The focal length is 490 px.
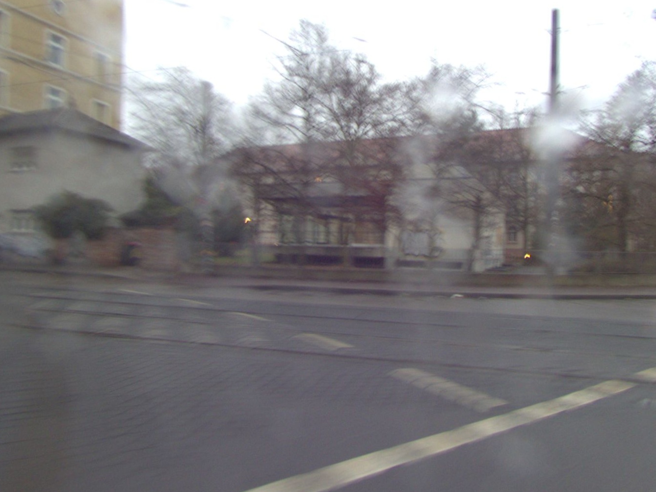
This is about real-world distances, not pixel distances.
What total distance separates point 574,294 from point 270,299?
9.81 meters

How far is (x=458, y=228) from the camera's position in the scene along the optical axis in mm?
26640

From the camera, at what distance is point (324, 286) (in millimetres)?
15878

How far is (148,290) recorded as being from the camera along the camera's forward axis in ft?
46.1

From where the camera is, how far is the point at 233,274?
19313 mm

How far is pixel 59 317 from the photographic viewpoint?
8.97m

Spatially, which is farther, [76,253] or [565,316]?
[76,253]

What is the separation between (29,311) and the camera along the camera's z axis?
31.1ft

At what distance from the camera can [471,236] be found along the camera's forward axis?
26366 mm

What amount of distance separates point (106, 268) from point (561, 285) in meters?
18.3

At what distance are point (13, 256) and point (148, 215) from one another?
6.90m

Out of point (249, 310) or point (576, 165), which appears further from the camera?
point (576, 165)

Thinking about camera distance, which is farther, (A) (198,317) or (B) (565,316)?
(B) (565,316)

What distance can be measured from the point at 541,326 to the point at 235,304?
257 inches

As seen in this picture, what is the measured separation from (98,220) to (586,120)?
21981 millimetres

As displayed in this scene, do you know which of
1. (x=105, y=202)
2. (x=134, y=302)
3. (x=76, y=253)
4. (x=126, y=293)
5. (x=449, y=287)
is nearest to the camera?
(x=134, y=302)

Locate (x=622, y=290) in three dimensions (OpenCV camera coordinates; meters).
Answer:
(10.15, 1.48, 16.58)

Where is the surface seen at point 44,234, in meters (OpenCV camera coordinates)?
(-13.88, -0.55, 24.15)

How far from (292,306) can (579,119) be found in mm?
16186

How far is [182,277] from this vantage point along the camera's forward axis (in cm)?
1895

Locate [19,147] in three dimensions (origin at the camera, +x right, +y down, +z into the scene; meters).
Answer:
(-15.74, -4.84, 25.09)

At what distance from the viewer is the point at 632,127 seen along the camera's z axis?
70.8 ft

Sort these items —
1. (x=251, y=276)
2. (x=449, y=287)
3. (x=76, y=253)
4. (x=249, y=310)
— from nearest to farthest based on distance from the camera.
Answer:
(x=249, y=310), (x=449, y=287), (x=251, y=276), (x=76, y=253)
